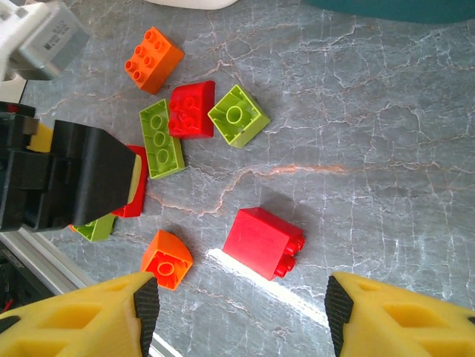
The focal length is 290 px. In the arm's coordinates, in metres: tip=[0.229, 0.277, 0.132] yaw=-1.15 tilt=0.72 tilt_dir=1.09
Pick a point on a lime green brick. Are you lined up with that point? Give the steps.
Lime green brick: pixel (238, 117)
Where the gripper would land if lowered straight down: (324, 242)
Error right in the picture ≈ -0.056 m
Error up in the picture ≈ 0.090 m
Picture right, in the arm's axes = (cos(yaw), sin(yaw)) = (cos(-1.15), sin(-1.15)) = (0.408, -0.913)
Picture up, in the arm's axes = (-sin(yaw), cos(yaw)) = (0.913, 0.408)
Move = error right × picture right + error up × picture up = -0.056 × (0.408, -0.913) + 0.090 × (0.913, 0.408) = (0.059, 0.088) m
Goal = tip + move = (0.229, 0.277) + (0.059, 0.088) = (0.288, 0.365) m
Distance to move = √(0.059² + 0.088²) = 0.106 m
Lined up (within 0.02 m)? 0.106 ≥ 0.02, so no
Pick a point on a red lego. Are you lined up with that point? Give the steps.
Red lego: pixel (264, 242)
Where the gripper would land if lowered straight down: (324, 242)
Error right in the picture ≈ -0.030 m
Error up in the picture ≈ 0.002 m
Picture right, in the arm's axes = (cos(yaw), sin(yaw)) = (cos(-1.15), sin(-1.15)) = (0.408, -0.913)
Picture up, in the arm's axes = (-sin(yaw), cos(yaw)) = (0.913, 0.408)
Move = error right × picture right + error up × picture up = -0.030 × (0.408, -0.913) + 0.002 × (0.913, 0.408) = (-0.010, 0.028) m
Goal = tip + move = (0.229, 0.277) + (-0.010, 0.028) = (0.219, 0.305) m
Distance to move = √((-0.010)² + 0.028²) = 0.030 m
Lined up (within 0.02 m)? 0.030 ≥ 0.02, so no
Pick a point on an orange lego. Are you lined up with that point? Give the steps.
Orange lego: pixel (156, 59)
Where the gripper would land if lowered straight down: (324, 242)
Error right in the picture ≈ -0.133 m
Error up in the picture ≈ 0.151 m
Picture right, in the arm's axes = (cos(yaw), sin(yaw)) = (cos(-1.15), sin(-1.15)) = (0.408, -0.913)
Picture up, in the arm's axes = (-sin(yaw), cos(yaw)) = (0.913, 0.408)
Move = error right × picture right + error up × picture up = -0.133 × (0.408, -0.913) + 0.151 × (0.913, 0.408) = (0.084, 0.183) m
Goal = tip + move = (0.229, 0.277) + (0.084, 0.183) = (0.313, 0.460) m
Distance to move = √(0.084² + 0.183²) = 0.201 m
Lined up (within 0.02 m)? 0.201 ≥ 0.02, so no
